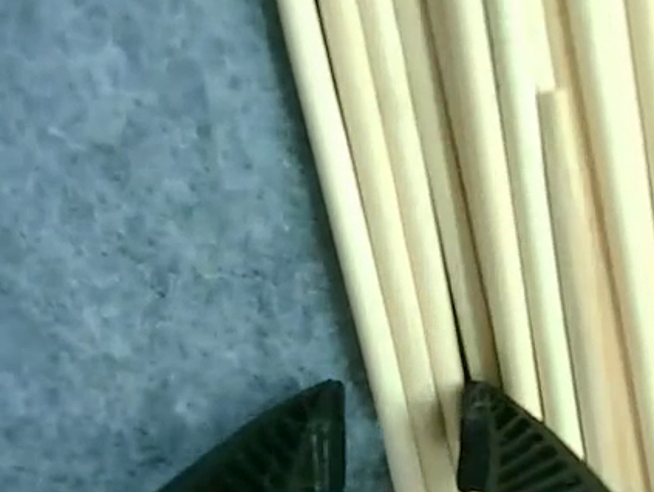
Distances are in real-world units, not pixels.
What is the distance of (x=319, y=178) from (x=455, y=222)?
0.028 metres

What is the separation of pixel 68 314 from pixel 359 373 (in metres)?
0.054

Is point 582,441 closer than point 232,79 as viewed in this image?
No

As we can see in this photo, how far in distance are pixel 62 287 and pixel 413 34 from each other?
0.072m

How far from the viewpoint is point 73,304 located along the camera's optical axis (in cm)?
11.9

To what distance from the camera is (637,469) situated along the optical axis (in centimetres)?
14.6

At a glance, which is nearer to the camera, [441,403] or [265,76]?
[265,76]

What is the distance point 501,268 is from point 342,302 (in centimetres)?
3.1

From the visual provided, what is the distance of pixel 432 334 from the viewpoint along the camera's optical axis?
135 mm

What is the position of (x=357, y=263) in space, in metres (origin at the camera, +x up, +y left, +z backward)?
(-0.003, -0.006, -0.127)

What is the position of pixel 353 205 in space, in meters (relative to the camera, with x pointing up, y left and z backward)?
(0.007, -0.005, -0.124)

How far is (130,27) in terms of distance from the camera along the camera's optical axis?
109 mm

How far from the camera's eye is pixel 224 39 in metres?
0.111

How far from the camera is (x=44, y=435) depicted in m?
0.125

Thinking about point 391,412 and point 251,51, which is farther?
point 391,412

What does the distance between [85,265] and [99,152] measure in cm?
1.9

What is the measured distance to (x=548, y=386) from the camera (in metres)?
0.138

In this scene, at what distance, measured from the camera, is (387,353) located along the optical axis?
0.132 meters

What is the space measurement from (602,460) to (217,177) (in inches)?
3.89

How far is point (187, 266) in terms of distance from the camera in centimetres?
12.1

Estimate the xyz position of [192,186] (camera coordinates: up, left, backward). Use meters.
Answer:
(0.010, 0.022, -0.118)
